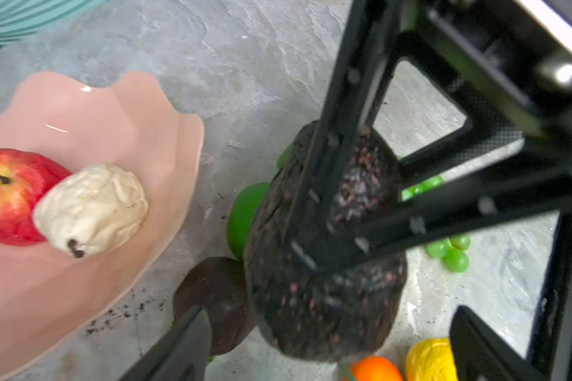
Suppose the picture is rotated 360 degrees. Which side of the gripper would the apple then be on, right or left?

left

Moving the apple which way, left or right, would make it more off-centre in the picture?

left

